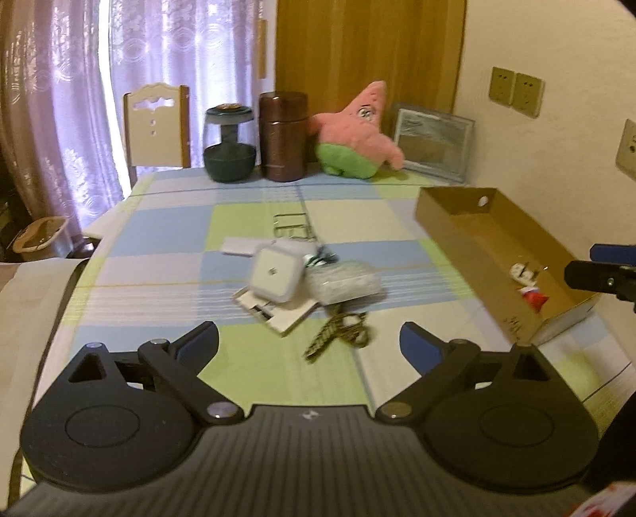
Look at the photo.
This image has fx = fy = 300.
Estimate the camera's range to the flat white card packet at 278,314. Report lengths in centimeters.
35.3cm

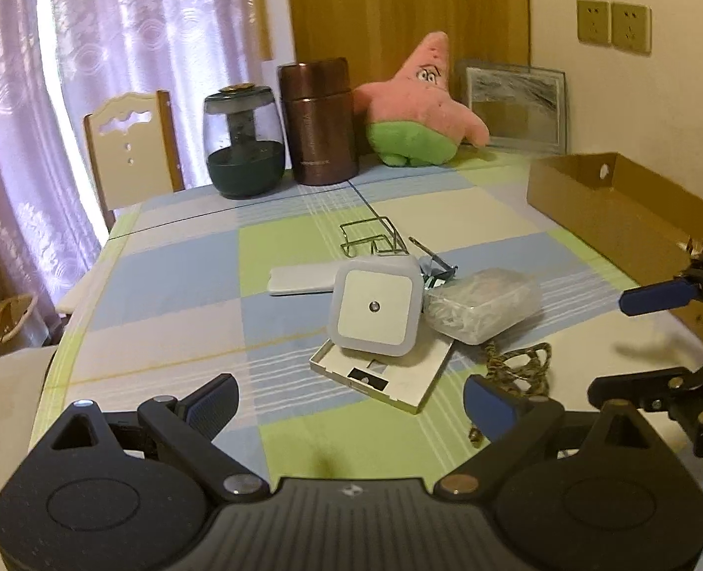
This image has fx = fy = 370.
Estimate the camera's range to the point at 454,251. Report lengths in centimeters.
38.0cm

